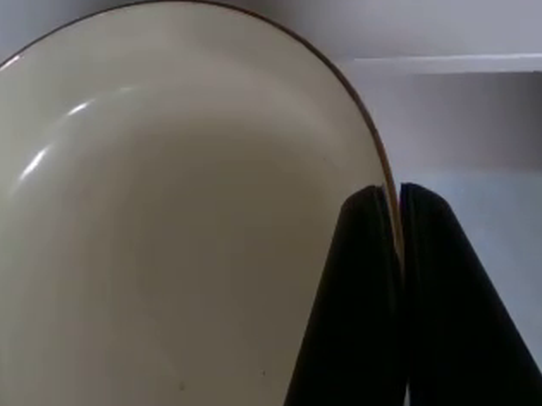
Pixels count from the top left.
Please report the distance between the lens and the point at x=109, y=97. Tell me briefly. 17.0 cm, roughly.
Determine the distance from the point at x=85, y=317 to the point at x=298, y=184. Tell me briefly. Approximately 7.1 cm.
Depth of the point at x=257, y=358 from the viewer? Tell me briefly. It's 14.8 cm away.
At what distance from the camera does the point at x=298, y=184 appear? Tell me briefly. About 15.0 cm from the camera.
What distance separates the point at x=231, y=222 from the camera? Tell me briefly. That's 15.8 cm.
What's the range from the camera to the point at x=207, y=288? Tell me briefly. About 15.8 cm.
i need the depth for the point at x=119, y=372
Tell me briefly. 16.0 cm from the camera.
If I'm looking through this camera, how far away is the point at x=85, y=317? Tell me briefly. Looks like 16.5 cm.
